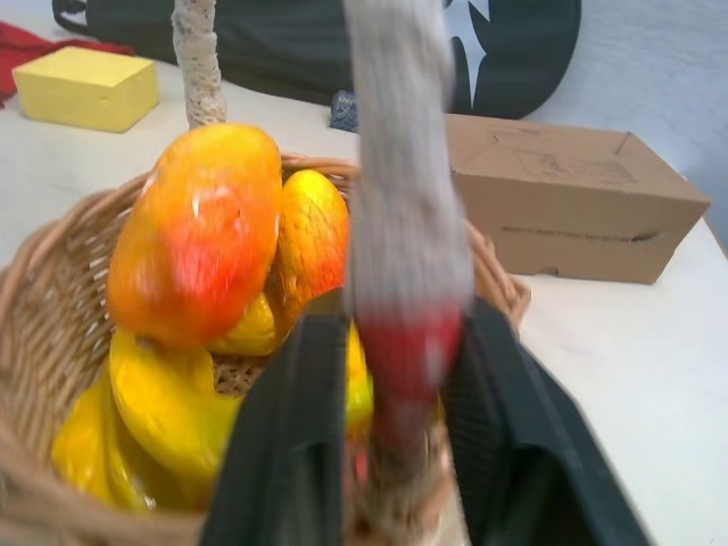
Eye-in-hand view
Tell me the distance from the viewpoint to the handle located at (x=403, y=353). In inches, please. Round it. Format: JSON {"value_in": 3}
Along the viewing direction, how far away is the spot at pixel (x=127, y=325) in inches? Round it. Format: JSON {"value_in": 6}
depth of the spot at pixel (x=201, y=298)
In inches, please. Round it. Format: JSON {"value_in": 6}
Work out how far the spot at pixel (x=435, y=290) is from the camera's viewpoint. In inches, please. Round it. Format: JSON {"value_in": 3}
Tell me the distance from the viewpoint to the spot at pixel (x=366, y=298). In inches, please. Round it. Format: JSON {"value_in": 3}
